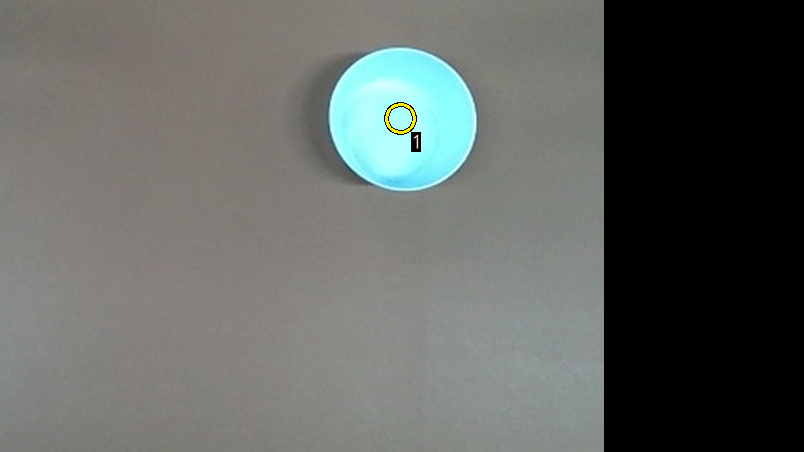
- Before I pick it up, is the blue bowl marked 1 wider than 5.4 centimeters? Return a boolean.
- True
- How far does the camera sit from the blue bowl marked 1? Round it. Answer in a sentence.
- The blue bowl marked 1 has a depth from the camera of 58 centimeters.
